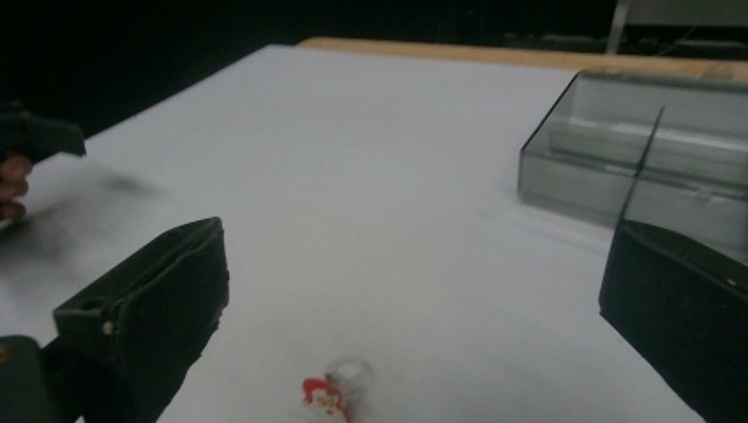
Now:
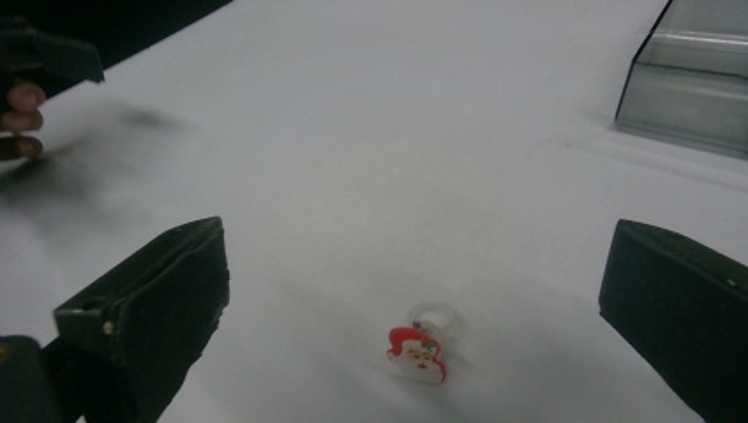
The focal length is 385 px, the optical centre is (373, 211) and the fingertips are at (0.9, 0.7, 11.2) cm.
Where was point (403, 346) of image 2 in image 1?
[313, 394]
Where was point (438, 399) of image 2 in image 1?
out of view
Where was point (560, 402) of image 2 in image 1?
out of view
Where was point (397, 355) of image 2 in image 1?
[310, 402]
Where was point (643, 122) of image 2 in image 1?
[542, 196]
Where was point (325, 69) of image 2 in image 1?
[285, 141]
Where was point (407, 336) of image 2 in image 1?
[316, 385]
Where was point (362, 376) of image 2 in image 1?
[282, 421]
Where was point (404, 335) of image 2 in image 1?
[314, 385]
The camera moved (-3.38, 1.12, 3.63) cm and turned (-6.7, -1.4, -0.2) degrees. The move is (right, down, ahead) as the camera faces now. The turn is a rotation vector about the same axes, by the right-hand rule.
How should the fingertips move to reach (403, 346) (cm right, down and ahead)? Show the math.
Match in image 1: (313, 394)
Lens distortion: small
Without the rotation = (313, 394) rotated by (6.7, 1.4, 0.2) degrees = (325, 341)
Shift in x = 325 - 403 = -78 px
Pixels from centre = 325 - 373 = -48 px
Depth = (focal length * move right - pixels from centre * move ahead) / shift = (385 * (-3.38) - (-48) * 3.63) / (-78) = (-1301.3 - (-174.24)) / (-78) = -1127.06 / (-78) = 14.4 cm
Right of the camera = (x - centre x) * depth / focal length = (403 - 373) * 14.4 / 385 = 1.1 cm
Down from the camera = (y - centre y) * depth / focal length = (346 - 211) * 14.4 / 385 = 5.0 cm
From the fingertips = (right, down, depth) - fingertips = (1.1, 5.0, 14.4) - (0.9, 0.7, 11.2) = (0.2, 4.3, 3.2) cm
Between the fingers? no
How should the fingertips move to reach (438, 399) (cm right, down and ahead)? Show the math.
Match in image 1: out of view, so can't triangulate
Estimated depth ~ 14.6 cm
Right of the camera = (x - centre x) * depth / focal length = (438 - 373) * 14.6 / 385 = 2.5 cm
Down from the camera = (y - centre y) * depth / focal length = (399 - 211) * 14.6 / 385 = 7.1 cm
From the fingertips = (right, down, depth) - fingertips = (2.5, 7.1, 14.6) - (0.9, 0.7, 11.2) = (1.6, 6.4, 3.4) cm
Between the fingers? no
